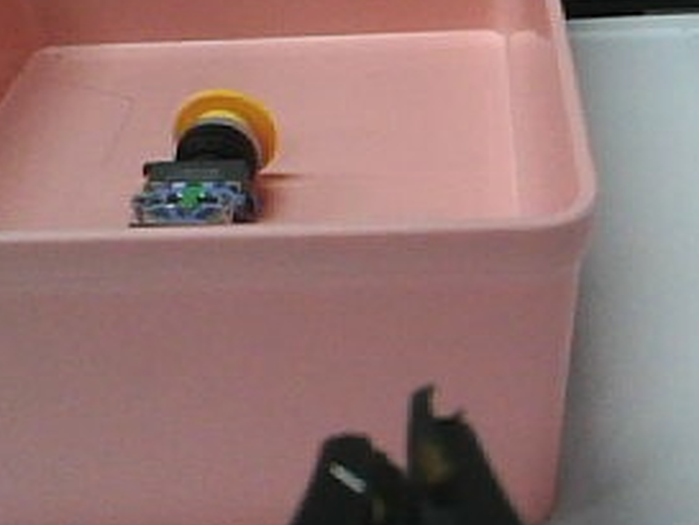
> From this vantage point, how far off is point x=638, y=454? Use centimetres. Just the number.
34.9
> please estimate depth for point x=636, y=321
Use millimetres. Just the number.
396
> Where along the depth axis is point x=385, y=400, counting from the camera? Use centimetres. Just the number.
29.9
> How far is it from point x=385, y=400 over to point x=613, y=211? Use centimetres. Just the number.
18.0
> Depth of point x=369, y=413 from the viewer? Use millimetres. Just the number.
302
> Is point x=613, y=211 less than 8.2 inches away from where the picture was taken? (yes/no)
No.
